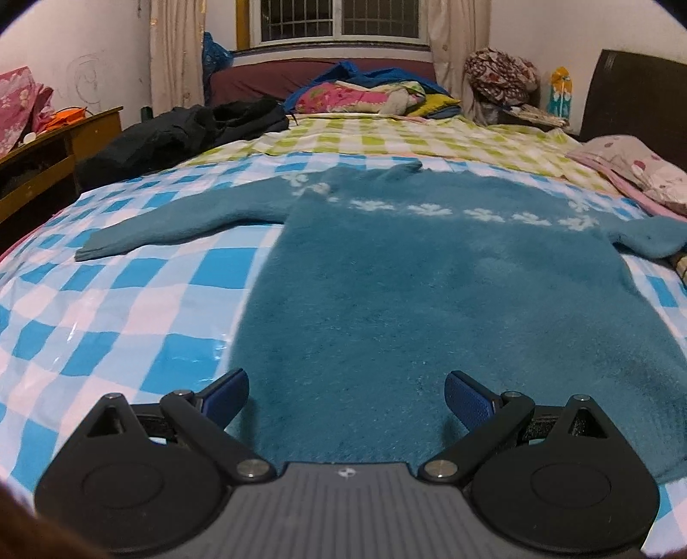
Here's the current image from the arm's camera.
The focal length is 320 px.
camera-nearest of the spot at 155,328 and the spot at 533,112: the spot at 155,328
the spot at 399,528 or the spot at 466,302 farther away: the spot at 466,302
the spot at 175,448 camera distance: 0.060 meters
